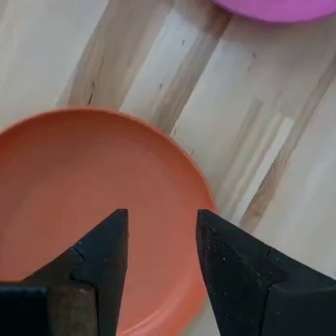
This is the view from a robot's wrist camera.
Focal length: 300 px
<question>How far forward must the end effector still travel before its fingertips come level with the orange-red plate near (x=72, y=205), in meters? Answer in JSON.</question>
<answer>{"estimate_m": 0.119}</answer>
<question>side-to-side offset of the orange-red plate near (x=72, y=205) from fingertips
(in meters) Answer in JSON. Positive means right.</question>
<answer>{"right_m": -0.063}</answer>
